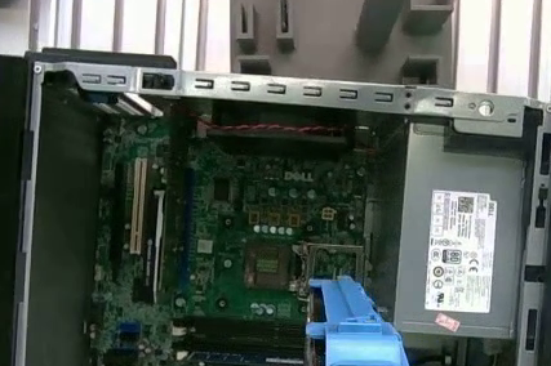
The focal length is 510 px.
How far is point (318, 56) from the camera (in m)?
0.48
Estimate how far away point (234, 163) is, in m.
0.47
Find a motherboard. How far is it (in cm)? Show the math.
Location: (218, 228)
Opposite edges: (97, 246), (367, 268)
Size in pixels = √((367 - 97)² + (268 - 246)²) = 271 px
Physical size ≈ 24.6 cm
Depth = focal length · physical size / size in pixels = 510 · 24.6 / 271 = 46.3 cm
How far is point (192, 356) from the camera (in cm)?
45.2
